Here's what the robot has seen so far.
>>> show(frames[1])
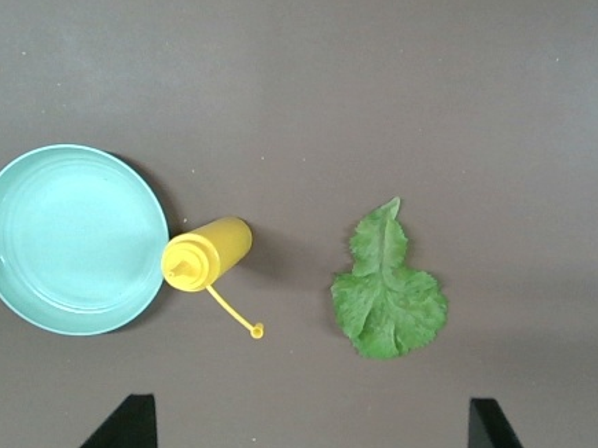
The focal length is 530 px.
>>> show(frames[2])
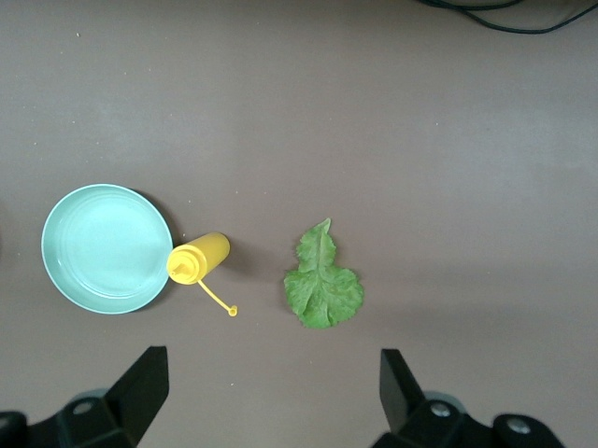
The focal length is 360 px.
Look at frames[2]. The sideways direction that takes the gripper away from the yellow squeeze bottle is right.
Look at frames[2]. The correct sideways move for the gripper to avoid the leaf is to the left.
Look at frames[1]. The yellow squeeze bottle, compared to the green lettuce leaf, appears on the left side in the image.
